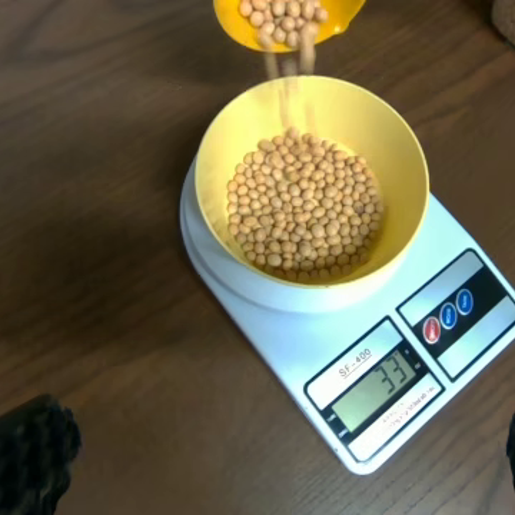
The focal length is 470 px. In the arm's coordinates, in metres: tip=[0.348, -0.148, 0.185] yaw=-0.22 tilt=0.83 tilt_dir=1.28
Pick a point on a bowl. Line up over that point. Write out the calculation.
Bowl: at (406, 159)
Spot straight below the gripper: (265, 431)
Offset right in the picture ≈ 0.071 m
Offset up in the picture ≈ 0.141 m
Picture right, in the arm's axes = (cos(yaw), sin(yaw)) = (cos(-0.22), sin(-0.22)) = (0.976, -0.218)
Picture up, in the arm's axes = (-sin(yaw), cos(yaw)) = (0.218, 0.976)
Move = offset right × picture right + offset up × picture up = 0.071 × (0.976, -0.218) + 0.141 × (0.218, 0.976) = (0.100, 0.122) m
Target = tip + move = (0.348, -0.148) + (0.100, 0.122) = (0.448, -0.026) m
Length of the move = √(0.100² + 0.122²) = 0.158 m
Lined up before the move (within 0.02 m)? 0.158 ≥ 0.02, so no
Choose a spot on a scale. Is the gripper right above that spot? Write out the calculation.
Scale: at (464, 306)
Spot straight below the gripper: (265, 431)
Offset right in the picture ≈ 0.121 m
Offset up in the picture ≈ 0.074 m
Picture right, in the arm's axes = (cos(yaw), sin(yaw)) = (cos(-0.22), sin(-0.22)) = (0.976, -0.218)
Picture up, in the arm's axes = (-sin(yaw), cos(yaw)) = (0.218, 0.976)
Move = offset right × picture right + offset up × picture up = 0.121 × (0.976, -0.218) + 0.074 × (0.218, 0.976) = (0.134, 0.046) m
Target = tip + move = (0.348, -0.148) + (0.134, 0.046) = (0.482, -0.102) m
Length of the move = √(0.134² + 0.046²) = 0.142 m
Lined up (within 0.02 m)? 0.142 ≥ 0.02, so no
